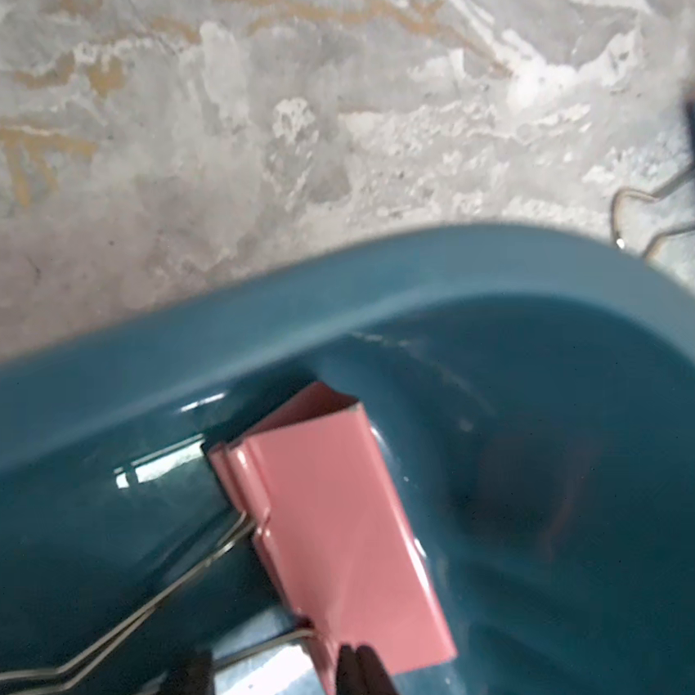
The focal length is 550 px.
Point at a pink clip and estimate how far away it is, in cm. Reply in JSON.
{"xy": [302, 472], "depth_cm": 9.2}
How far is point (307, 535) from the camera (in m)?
0.093
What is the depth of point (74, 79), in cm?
8.9
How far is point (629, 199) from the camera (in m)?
0.137
